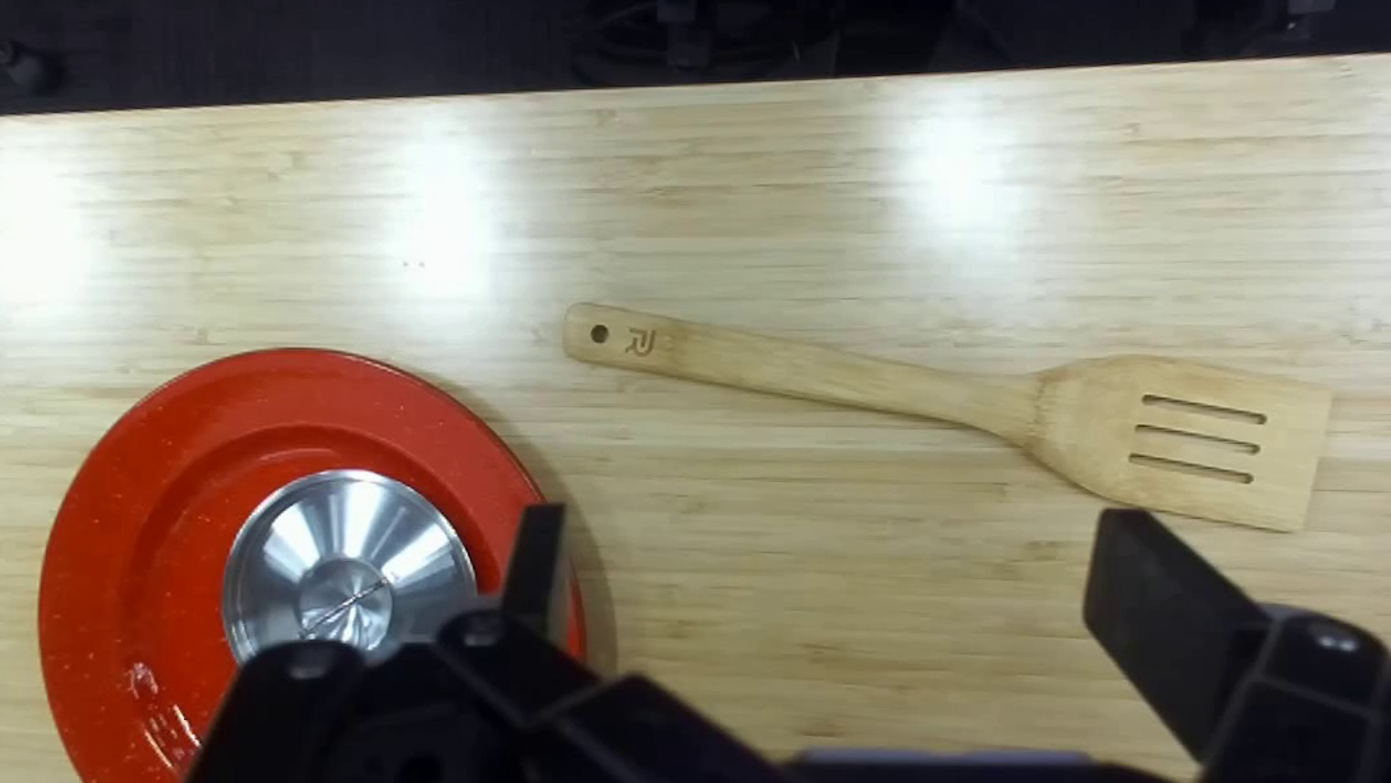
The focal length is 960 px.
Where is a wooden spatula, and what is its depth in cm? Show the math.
Position in the image: (828, 373)
Endpoints: (562, 328), (1319, 461)
Size in the image = sqrt((1319 - 562)^2 + (461 - 328)^2) = 769 px
True size ≈ 30.8 cm
Depth = focal length * true size / size in the image = 960 * 30.8 / 769 = 38.4 cm
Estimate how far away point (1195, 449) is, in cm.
38.4
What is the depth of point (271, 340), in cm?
44.7
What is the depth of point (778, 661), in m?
0.415
